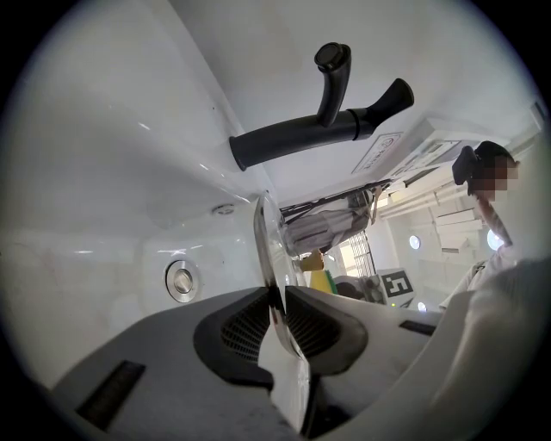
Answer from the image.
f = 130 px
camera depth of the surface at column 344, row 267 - 4.59 m
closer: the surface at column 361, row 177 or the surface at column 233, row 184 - the surface at column 233, row 184
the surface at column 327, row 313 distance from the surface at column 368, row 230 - 5.57 m
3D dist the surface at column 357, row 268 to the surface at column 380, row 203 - 2.61 m
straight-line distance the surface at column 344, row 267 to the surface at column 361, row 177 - 5.05 m
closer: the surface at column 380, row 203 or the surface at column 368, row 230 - the surface at column 380, row 203
